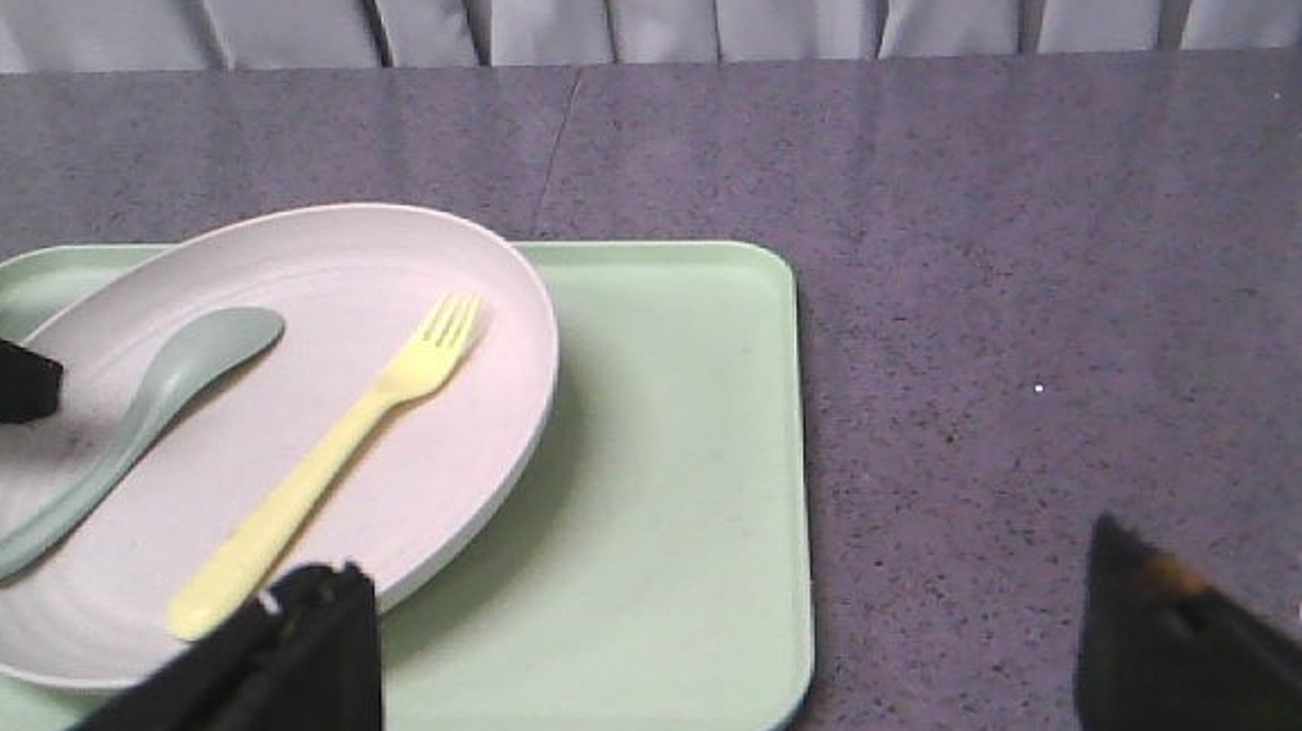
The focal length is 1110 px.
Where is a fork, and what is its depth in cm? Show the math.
Position in the image: (423, 366)
Endpoints: (178, 635), (480, 299)
Span in pixels = √((480 - 178)² + (635 - 299)²) = 452 px
True span ≈ 17.4 cm
Distance = focal length × true span / span in pixels = 1110 × 17.4 / 452 = 42.7 cm
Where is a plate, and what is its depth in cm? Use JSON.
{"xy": [353, 271], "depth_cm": 48.9}
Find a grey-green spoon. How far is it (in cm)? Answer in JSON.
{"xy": [222, 339], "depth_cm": 46.1}
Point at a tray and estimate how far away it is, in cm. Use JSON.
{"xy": [623, 621], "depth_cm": 35.9}
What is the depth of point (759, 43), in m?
0.715
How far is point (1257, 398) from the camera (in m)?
0.435
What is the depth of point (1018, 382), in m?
0.449
